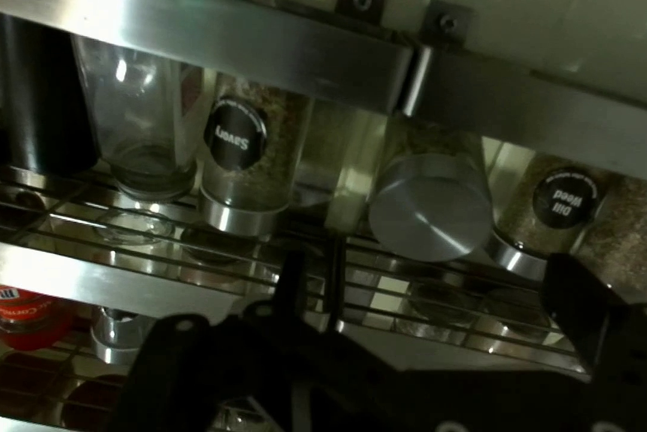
Query: How far does the round black label seen at x=235, y=128 lie from the point of view of this shot? No need to be exact. Reply in plain English.
Result: Somewhere near 178 millimetres.
Query: How wide is the broad silver lid seen at x=430, y=215 from the gripper's point of view? No need to be exact. Reply in plain English.
Result: About 41 millimetres, judging by the image.
Query: Does the round black label seen at x=235, y=128 fit in 10 millimetres of space side to side?
Result: No.
